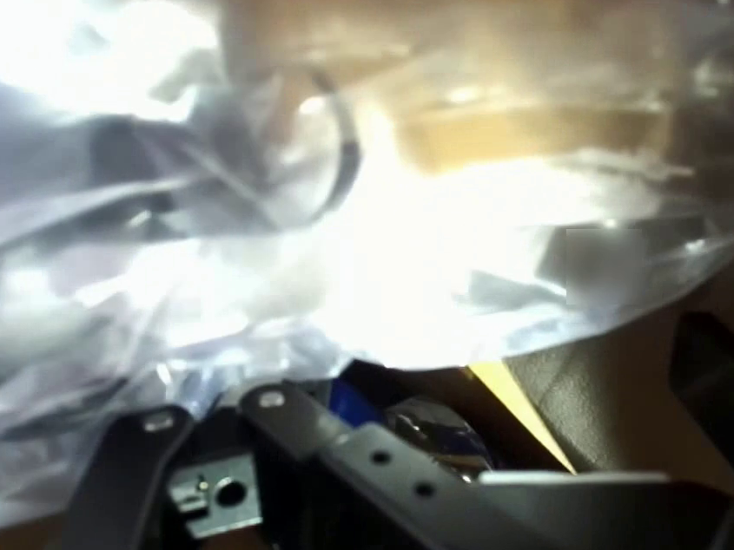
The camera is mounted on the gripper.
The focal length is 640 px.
Out of the spot at column 199, row 511 and the spot at column 567, row 435, closest to the camera is the spot at column 199, row 511.
Out of the spot at column 405, row 504 and the spot at column 580, row 376, closest to the camera is the spot at column 405, row 504.
Out of the spot at column 242, row 481 and the spot at column 512, row 503, closest to the camera is the spot at column 512, row 503.
The spot at column 725, row 127 lies at roughly 0.130 m from the camera.
Measured in 3D, the distance from the spot at column 567, row 435 to the spot at column 725, row 127 is 0.125 m.
The distance separating the spot at column 199, row 511 and the spot at column 405, row 504 is roughly 0.048 m.
